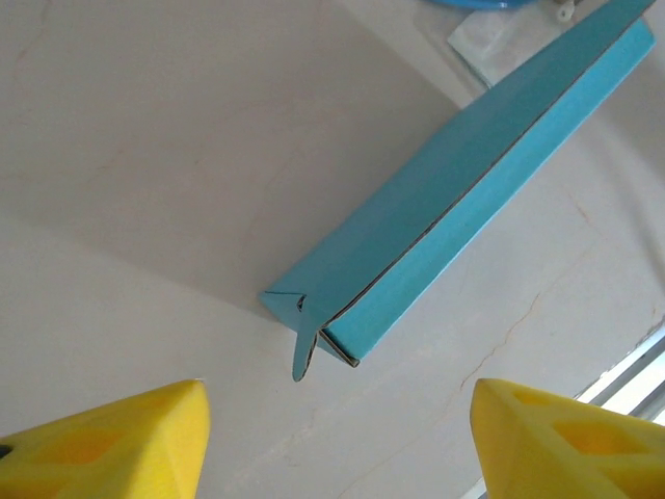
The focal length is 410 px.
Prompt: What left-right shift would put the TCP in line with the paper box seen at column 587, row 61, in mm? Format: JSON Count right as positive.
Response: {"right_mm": 104}

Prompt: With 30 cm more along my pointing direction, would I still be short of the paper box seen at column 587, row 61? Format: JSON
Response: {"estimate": false}

